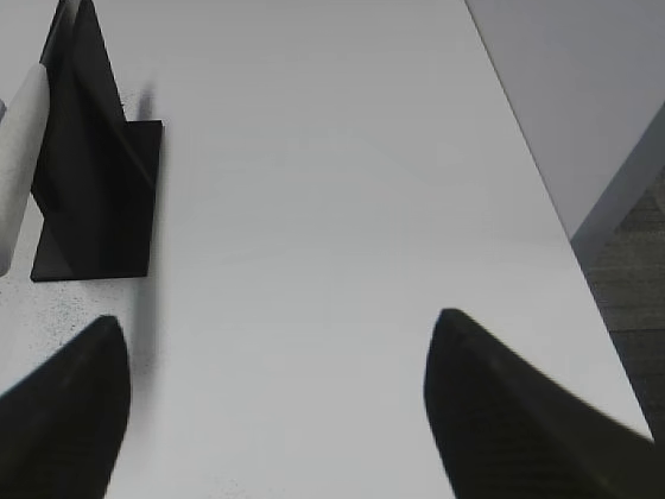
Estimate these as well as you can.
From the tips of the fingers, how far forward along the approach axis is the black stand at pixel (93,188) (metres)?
Close to 0.265 metres.
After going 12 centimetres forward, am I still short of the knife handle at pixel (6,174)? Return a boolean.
true
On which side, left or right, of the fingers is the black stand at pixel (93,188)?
Left!
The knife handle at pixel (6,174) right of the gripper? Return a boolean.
false
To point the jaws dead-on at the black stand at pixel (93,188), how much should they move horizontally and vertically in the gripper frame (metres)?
The gripper should go 0.118 metres to the left and 0.055 metres down.
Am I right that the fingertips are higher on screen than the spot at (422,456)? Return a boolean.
True.
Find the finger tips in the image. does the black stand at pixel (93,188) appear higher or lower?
In the image, the black stand at pixel (93,188) appears higher than the finger tips.
